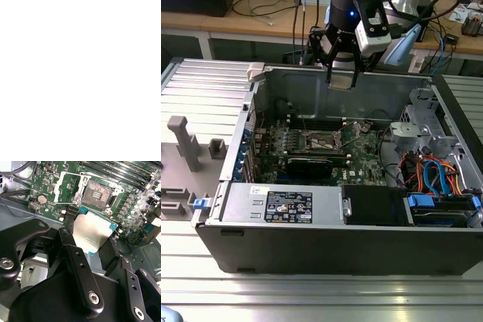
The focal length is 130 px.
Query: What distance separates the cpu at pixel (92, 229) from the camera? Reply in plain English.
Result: In this image, the depth of the cpu at pixel (92, 229) is roughly 5.7 inches.
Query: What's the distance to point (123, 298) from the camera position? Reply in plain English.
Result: In this image, the depth of point (123, 298) is roughly 3.0 inches.
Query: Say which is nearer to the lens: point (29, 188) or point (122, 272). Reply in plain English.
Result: Comparing point (29, 188) with point (122, 272), the nearer to the camera is point (122, 272).
